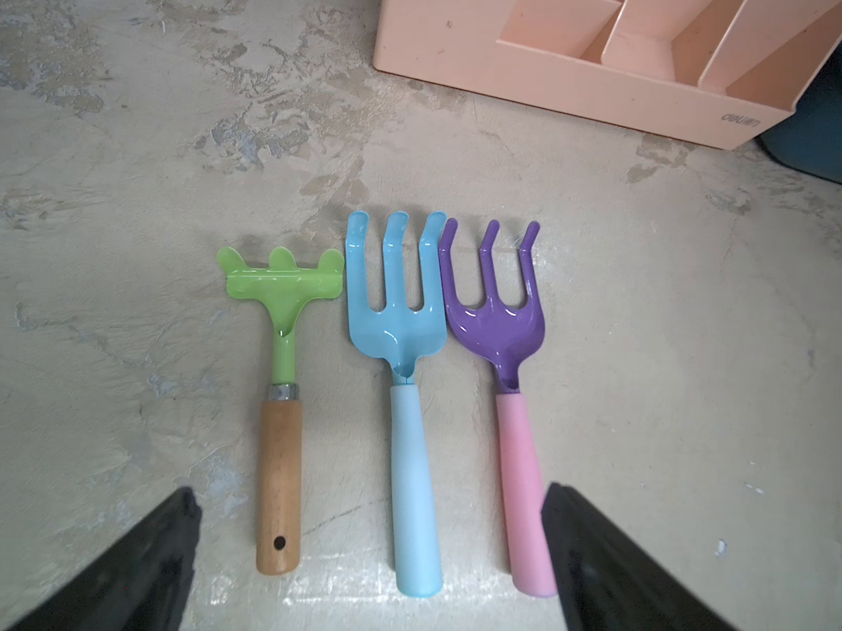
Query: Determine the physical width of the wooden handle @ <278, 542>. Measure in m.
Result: 0.021 metres.
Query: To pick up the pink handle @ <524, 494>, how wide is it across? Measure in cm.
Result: 2.4 centimetres.
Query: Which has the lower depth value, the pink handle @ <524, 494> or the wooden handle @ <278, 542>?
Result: The wooden handle.
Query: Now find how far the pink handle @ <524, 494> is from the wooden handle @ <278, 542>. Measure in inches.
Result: 5.4 inches.
